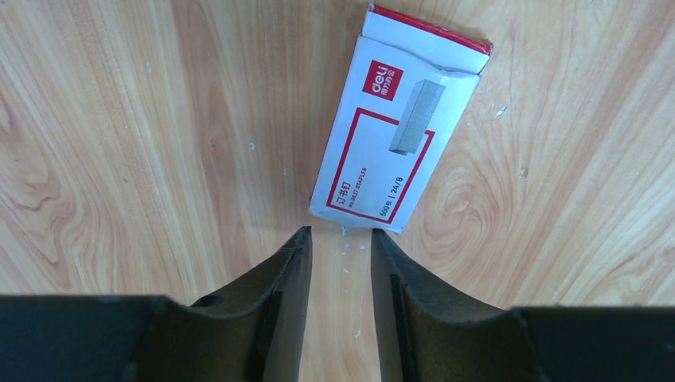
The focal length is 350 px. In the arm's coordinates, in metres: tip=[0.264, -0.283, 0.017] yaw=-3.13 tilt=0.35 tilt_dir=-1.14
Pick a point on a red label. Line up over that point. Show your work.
Red label: at (376, 89)
Spot straight below the gripper: (342, 225)
Error right in the picture ≈ 0.011 m
Error up in the picture ≈ 0.065 m
Picture right, in the arm's axes = (cos(yaw), sin(yaw)) = (cos(-3.13), sin(-3.13)) = (-1.000, -0.012)
Picture up, in the arm's axes = (-sin(yaw), cos(yaw)) = (0.012, -1.000)
Move = error right × picture right + error up × picture up = 0.011 × (-1.000, -0.012) + 0.065 × (0.012, -1.000) = (-0.010, -0.065) m
Goal = tip + move = (0.264, -0.283) + (-0.010, -0.065) = (0.254, -0.348) m
Length of the move = √((-0.010)² + (-0.065)²) = 0.066 m
Lined up before moving (within 0.02 m)? 0.066 ≥ 0.02, so no
